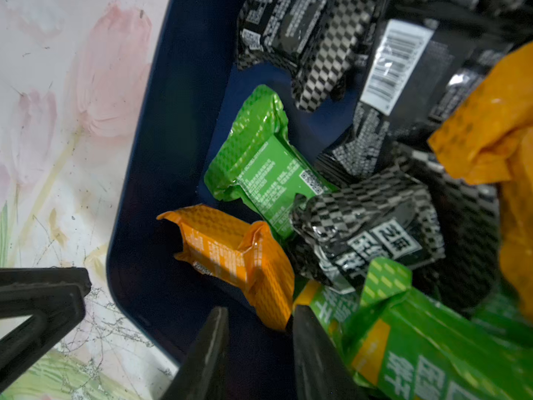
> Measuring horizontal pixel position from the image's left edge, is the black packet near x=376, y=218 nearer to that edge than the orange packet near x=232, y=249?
no
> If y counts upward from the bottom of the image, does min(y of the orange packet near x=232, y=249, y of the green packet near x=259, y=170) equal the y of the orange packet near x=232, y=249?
yes
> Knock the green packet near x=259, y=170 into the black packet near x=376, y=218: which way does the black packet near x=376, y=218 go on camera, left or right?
right
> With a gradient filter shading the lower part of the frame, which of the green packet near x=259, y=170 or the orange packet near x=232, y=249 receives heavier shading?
the orange packet
